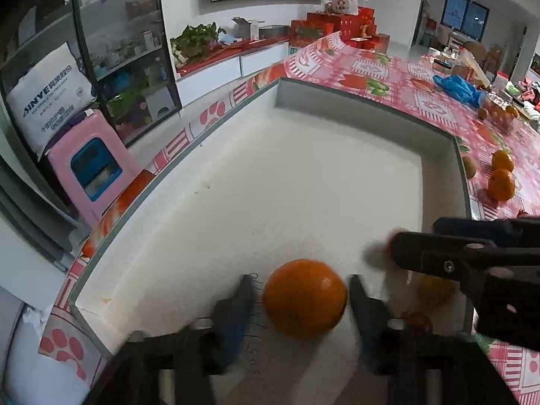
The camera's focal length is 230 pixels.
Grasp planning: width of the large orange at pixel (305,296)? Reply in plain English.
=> 0.040 m
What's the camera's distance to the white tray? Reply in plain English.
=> Looks like 0.190 m.
